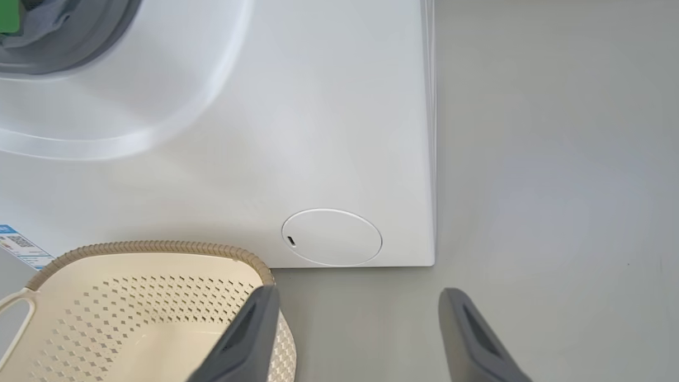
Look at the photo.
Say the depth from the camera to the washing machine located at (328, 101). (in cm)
about 29.3 cm
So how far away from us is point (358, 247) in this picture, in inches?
about 17.2 in
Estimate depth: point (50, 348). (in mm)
about 411 mm
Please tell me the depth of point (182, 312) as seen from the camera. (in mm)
about 477 mm
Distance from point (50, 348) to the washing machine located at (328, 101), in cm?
about 39.2 cm
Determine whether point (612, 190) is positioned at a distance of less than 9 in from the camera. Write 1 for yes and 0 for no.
0
